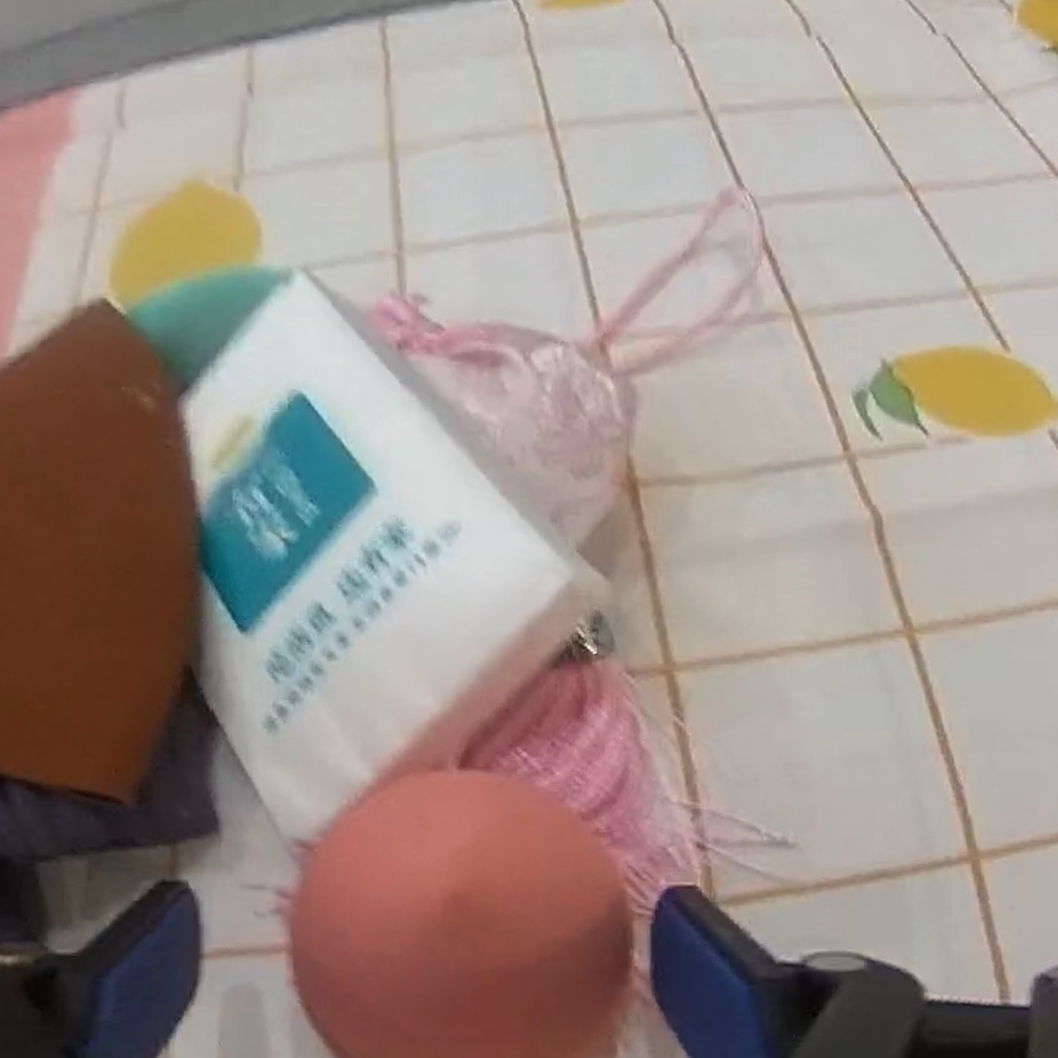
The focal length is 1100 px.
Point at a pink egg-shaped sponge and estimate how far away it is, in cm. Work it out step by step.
Position in the image: (457, 911)
Endpoints: (289, 939), (629, 939)
Size in pixels = 629 - 289 = 340 px
True size ≈ 4.6 cm
Distance = focal length × true size / size in pixels = 1100 × 4.6 / 340 = 14.9 cm
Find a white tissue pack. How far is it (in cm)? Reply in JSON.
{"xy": [384, 601], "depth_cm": 18.5}
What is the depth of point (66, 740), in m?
0.184
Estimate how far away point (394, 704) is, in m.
0.181
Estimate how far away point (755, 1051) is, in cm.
10.2
